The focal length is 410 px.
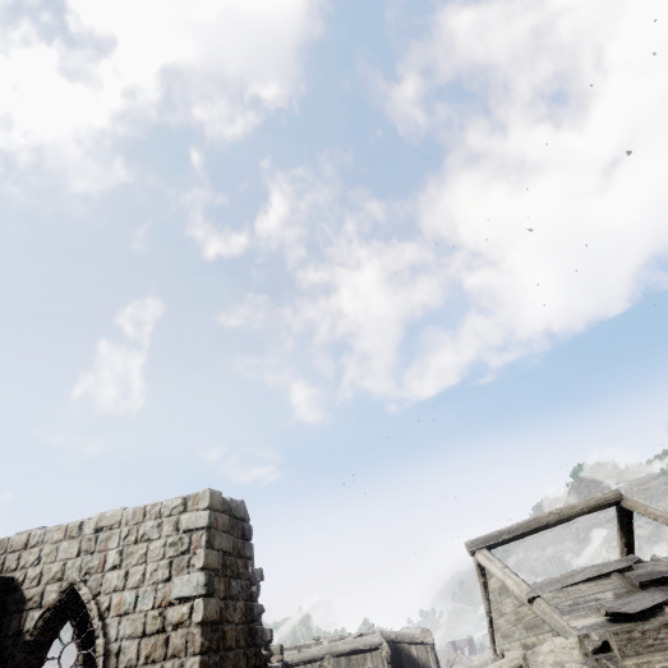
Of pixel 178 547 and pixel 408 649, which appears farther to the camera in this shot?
pixel 408 649

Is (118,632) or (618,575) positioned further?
(618,575)

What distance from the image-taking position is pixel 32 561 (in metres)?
9.23

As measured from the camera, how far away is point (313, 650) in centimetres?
1616

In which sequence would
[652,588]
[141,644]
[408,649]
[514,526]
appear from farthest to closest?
[408,649]
[514,526]
[652,588]
[141,644]

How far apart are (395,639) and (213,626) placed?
45.9 ft

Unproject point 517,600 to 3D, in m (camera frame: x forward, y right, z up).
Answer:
(10.21, 4.65, -6.82)

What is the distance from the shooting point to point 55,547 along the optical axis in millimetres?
9266

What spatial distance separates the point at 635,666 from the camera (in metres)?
6.89

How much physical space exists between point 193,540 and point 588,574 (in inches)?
352

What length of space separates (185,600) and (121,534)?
2.23m

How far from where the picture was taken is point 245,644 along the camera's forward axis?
8757 millimetres

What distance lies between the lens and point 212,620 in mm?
7804

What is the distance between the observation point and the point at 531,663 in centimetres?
1006

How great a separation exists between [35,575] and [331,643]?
12.2 meters

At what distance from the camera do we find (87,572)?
8.73m

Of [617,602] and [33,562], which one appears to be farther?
[33,562]

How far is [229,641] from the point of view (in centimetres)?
822

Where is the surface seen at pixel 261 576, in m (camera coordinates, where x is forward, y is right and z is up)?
(13.22, -2.33, -7.94)

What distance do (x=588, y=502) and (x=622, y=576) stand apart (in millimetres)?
3736

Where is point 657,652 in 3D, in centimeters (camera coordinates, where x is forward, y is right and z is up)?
(701, 565, -561)

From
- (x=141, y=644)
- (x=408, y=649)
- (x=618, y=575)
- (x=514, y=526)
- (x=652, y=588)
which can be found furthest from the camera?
(x=408, y=649)

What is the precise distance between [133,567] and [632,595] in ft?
33.4
